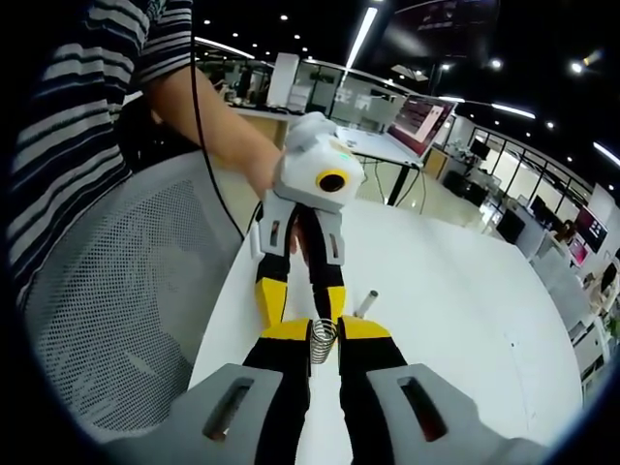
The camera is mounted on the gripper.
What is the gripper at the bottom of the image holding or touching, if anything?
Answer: A small metal spring
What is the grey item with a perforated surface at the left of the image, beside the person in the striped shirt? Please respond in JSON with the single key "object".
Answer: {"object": "mesh chair"}
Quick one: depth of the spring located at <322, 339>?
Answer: Approximately 4.4in
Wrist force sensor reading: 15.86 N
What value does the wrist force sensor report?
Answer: 15.86 N
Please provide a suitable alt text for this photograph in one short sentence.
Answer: A wide-angle view shows two grippers with yellow-tipped fingers meeting over a white table in an office.
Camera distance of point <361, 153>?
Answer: Approximately 21.4in
